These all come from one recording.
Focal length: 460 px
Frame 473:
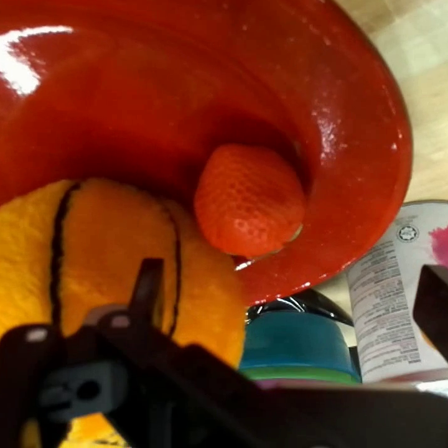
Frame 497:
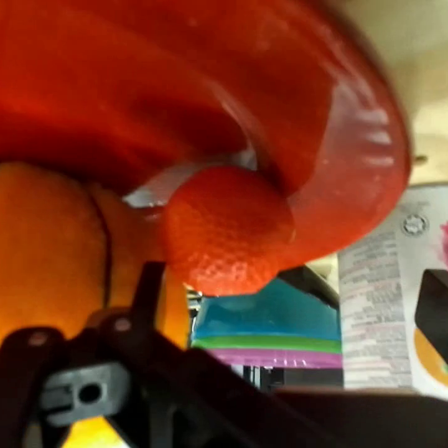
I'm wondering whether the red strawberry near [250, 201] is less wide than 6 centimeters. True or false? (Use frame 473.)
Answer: True.
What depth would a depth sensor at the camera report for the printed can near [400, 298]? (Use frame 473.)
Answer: About 20.2 centimeters.
